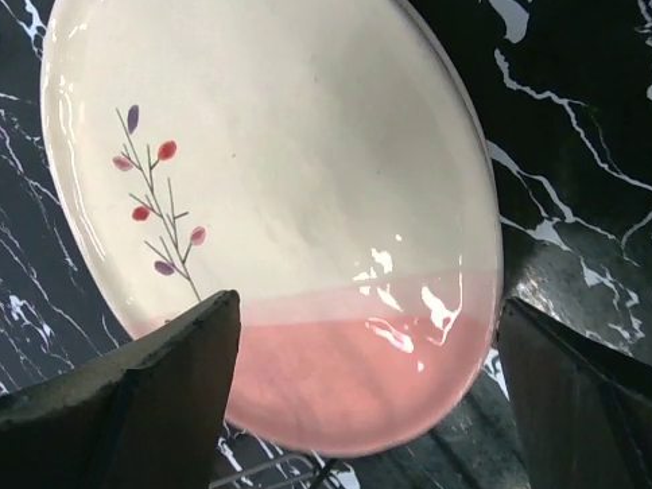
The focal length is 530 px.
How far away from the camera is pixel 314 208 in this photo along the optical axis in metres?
0.183

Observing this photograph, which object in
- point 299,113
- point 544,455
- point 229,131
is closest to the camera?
point 544,455

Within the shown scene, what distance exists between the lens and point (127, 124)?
217 millimetres

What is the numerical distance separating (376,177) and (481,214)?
36mm

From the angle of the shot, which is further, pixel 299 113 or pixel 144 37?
pixel 144 37

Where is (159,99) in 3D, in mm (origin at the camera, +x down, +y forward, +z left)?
(-54, 201, 62)

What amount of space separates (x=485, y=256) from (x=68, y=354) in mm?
319

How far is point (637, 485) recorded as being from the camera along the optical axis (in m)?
0.067

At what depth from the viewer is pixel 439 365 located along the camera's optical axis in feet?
0.578

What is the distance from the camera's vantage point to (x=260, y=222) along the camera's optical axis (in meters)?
0.200

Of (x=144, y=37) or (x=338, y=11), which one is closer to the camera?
(x=338, y=11)

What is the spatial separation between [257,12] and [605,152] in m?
0.111

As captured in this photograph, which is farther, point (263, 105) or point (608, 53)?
point (263, 105)

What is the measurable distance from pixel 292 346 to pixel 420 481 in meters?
0.094

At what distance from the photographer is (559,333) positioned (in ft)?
0.349

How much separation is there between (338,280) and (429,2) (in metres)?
0.096

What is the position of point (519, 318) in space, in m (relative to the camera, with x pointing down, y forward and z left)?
(0.018, 0.125, -0.047)

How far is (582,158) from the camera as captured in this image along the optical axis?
15.0 cm

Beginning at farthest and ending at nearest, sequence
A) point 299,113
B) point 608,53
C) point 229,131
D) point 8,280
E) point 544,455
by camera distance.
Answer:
point 8,280, point 229,131, point 299,113, point 608,53, point 544,455

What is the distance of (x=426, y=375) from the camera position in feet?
0.598

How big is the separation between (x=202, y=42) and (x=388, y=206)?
0.273ft

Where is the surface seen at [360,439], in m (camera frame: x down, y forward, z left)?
(0.078, 0.211, -0.014)

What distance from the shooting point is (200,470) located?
4.78 inches
